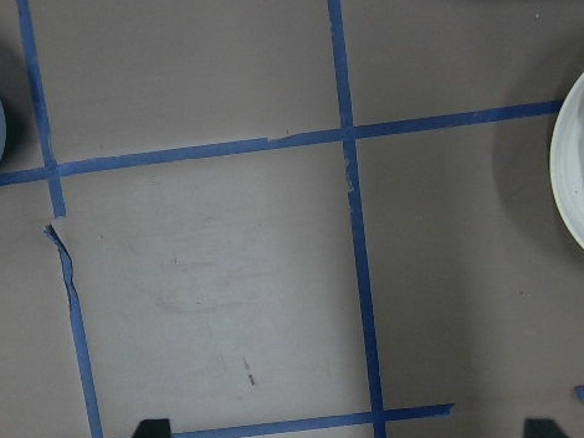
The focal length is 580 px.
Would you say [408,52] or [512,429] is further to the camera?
[512,429]

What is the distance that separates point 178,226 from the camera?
0.47 meters

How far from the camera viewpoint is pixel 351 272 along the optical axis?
18.41 inches

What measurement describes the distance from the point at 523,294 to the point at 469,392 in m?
0.09

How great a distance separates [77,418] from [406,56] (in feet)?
1.32

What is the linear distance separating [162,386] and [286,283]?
0.450 ft

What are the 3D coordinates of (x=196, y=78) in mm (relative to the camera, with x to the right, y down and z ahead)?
(-74, -110, 454)

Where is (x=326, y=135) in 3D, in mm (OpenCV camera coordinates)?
(27, -66, 456)

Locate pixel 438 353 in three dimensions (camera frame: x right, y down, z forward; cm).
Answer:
(12.1, 11.1, 47.3)

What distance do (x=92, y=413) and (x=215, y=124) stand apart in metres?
0.27

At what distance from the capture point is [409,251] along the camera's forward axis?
46.4 centimetres

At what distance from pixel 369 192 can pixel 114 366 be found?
0.840 ft

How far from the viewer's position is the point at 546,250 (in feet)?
1.51

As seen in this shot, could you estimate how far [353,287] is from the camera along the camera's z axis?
469mm

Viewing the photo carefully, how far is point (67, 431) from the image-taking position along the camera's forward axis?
0.49 metres

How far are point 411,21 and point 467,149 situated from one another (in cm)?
10.8

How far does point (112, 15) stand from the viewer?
17.72 inches

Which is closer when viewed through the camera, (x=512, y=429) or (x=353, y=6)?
(x=353, y=6)

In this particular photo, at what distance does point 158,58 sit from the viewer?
0.45m

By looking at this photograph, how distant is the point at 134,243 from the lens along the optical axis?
470 mm
